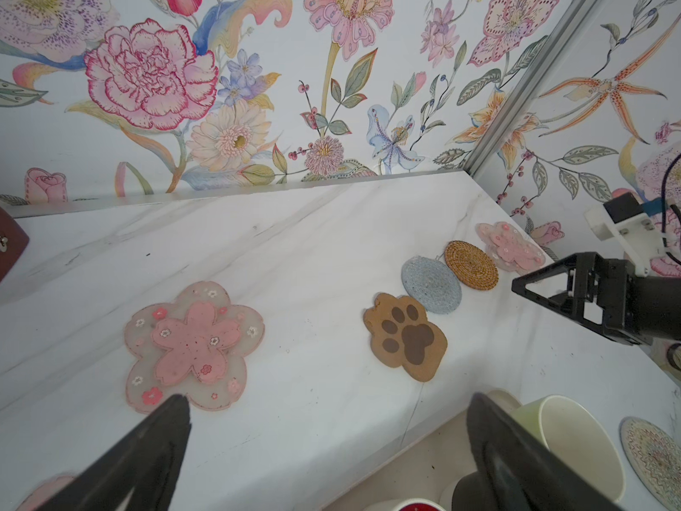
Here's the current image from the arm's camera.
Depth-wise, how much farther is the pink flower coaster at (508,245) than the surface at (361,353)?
0.242 m
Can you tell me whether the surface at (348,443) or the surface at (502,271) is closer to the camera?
The surface at (348,443)
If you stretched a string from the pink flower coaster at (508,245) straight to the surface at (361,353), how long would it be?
0.435 m
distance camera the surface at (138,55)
0.346 m
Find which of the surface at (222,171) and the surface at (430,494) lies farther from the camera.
The surface at (222,171)
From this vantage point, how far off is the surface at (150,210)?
0.431 m
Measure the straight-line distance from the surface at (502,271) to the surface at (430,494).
0.399 m
